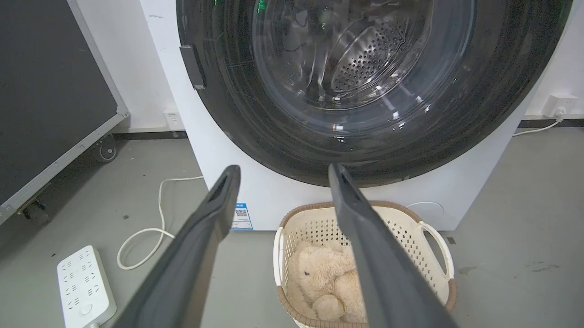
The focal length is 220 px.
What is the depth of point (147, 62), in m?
0.90
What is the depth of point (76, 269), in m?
0.56
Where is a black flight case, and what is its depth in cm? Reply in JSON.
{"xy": [45, 91], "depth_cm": 68.7}
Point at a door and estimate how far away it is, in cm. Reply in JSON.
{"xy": [237, 114], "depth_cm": 36.4}
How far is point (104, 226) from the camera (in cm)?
70.7
